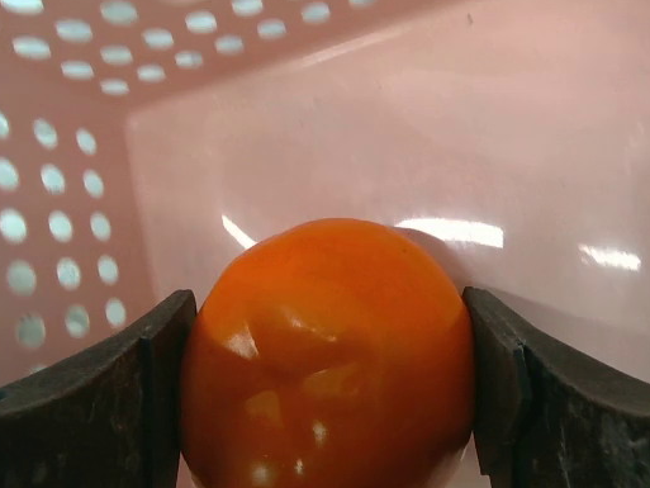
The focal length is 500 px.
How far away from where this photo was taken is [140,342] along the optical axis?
104 mm

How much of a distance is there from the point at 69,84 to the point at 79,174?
0.099 ft

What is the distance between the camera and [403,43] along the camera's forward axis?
161mm

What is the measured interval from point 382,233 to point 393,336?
1.15 inches

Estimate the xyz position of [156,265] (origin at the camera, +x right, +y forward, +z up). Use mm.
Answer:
(-63, 192, -8)

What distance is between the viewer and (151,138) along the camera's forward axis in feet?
0.631

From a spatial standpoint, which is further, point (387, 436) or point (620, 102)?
point (620, 102)

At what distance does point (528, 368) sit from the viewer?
89 millimetres

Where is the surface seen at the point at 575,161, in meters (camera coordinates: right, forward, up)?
(0.076, 0.145, 0.025)

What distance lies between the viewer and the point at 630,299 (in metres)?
0.140

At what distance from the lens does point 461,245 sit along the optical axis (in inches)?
6.14

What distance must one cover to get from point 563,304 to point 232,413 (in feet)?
0.333

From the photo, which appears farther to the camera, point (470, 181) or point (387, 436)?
point (470, 181)

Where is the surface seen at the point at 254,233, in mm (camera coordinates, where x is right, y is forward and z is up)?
(-25, 179, 4)

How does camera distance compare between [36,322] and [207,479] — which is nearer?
[207,479]

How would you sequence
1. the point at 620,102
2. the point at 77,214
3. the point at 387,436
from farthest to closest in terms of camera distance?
the point at 77,214 → the point at 620,102 → the point at 387,436

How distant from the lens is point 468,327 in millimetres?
121

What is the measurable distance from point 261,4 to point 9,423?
0.123m

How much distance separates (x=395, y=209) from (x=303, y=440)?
0.086 meters

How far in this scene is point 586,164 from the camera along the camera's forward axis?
0.144m

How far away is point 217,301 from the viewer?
0.115m

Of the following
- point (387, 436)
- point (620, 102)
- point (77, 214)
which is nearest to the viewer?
point (387, 436)

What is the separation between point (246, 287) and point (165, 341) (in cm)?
2.2
